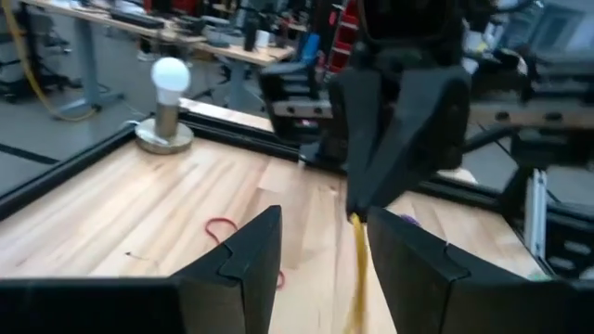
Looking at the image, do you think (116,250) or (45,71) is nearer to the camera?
(116,250)

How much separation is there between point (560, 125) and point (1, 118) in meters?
2.870

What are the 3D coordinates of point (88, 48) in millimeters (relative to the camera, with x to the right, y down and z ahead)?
(-1597, -918, 2251)

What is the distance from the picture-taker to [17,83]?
2.211m

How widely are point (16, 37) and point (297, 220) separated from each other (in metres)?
2.807

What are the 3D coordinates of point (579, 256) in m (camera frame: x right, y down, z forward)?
(0.553, 0.171, 0.587)

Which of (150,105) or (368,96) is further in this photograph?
(150,105)

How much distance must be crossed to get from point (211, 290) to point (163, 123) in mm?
543

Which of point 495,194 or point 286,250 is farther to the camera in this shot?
point 495,194

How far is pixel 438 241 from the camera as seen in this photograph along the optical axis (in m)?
0.074

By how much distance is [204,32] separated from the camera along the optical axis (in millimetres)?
1841

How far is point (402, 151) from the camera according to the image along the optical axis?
129 millimetres

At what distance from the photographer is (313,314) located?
0.319m

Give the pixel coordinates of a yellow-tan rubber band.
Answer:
[360, 269]

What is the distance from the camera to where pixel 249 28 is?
5.897 feet

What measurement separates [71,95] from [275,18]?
1815 millimetres

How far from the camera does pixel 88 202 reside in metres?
0.391

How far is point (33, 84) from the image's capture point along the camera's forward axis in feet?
7.567
